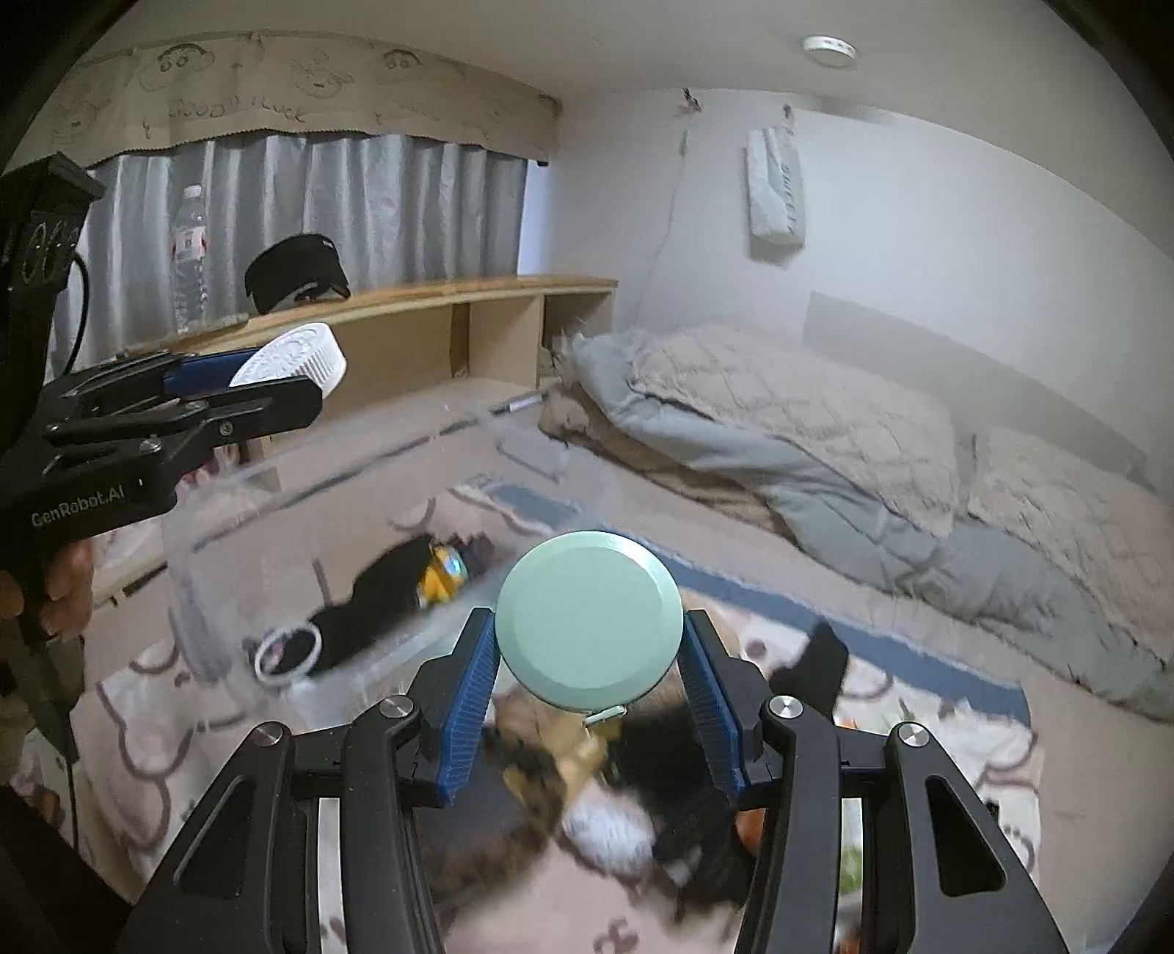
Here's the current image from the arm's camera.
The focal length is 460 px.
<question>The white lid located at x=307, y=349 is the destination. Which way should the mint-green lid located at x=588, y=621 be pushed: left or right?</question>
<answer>Left.</answer>
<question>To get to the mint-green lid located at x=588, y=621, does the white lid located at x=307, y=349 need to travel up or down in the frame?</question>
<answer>Down.</answer>
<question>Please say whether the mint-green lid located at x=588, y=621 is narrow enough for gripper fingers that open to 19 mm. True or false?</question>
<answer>False.</answer>
